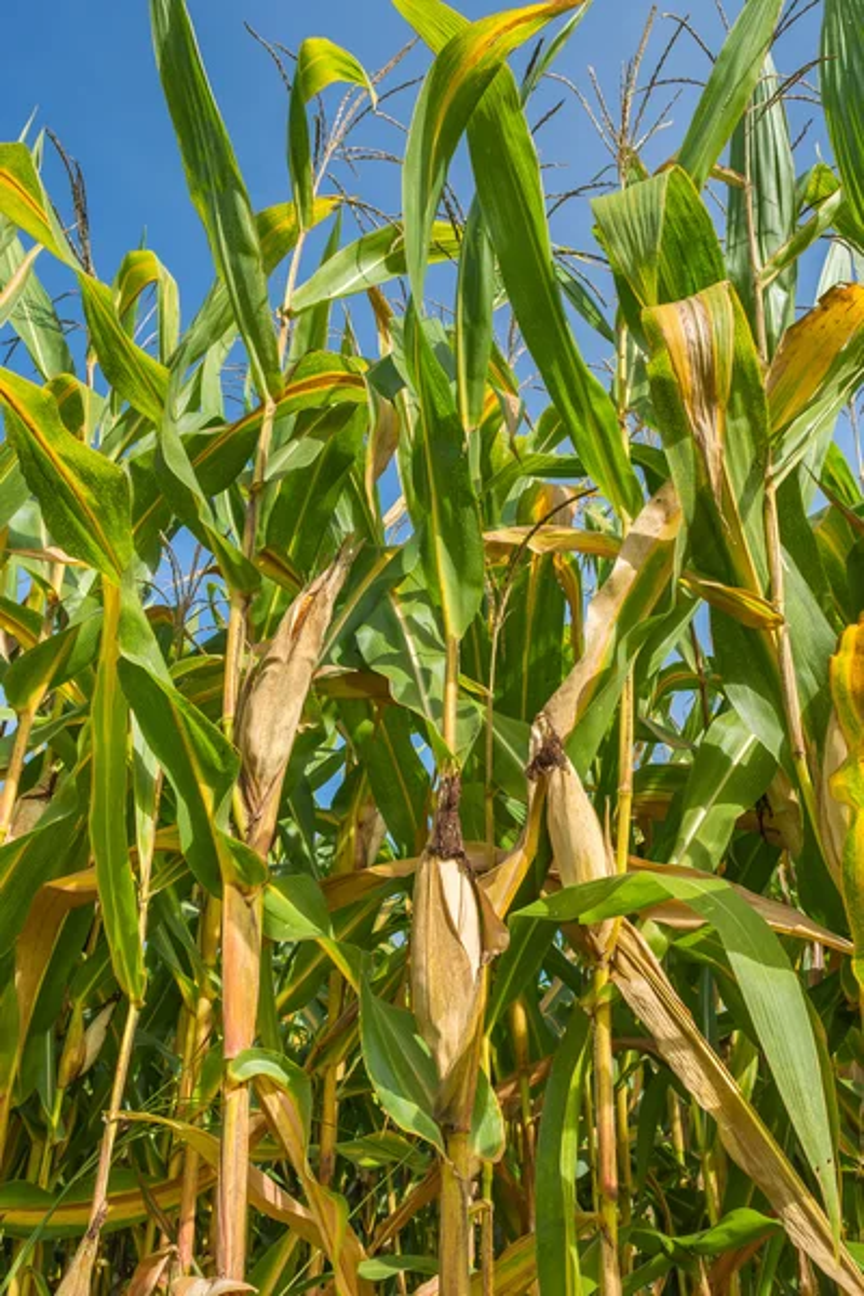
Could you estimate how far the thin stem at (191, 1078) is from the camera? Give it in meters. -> ~1.63 m
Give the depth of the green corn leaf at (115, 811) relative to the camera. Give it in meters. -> ~1.46 m
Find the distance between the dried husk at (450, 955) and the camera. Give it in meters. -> ~1.30 m
